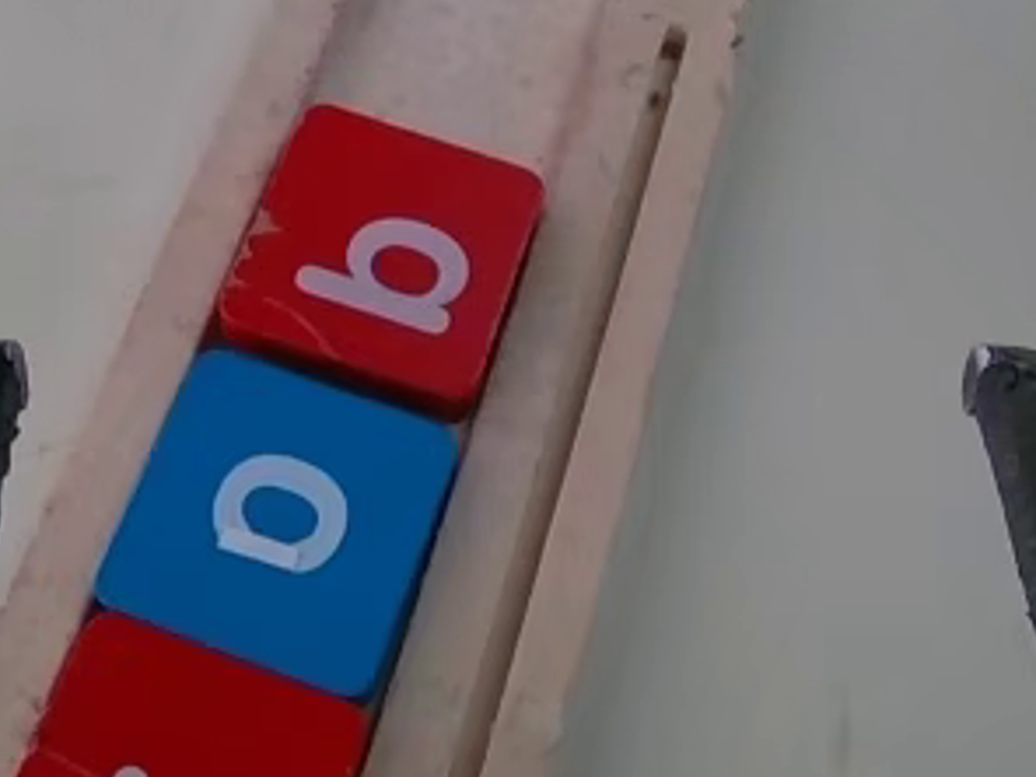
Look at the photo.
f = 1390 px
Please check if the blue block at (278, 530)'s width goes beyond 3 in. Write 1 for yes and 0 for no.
0
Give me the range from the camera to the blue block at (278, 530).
14.4 cm.
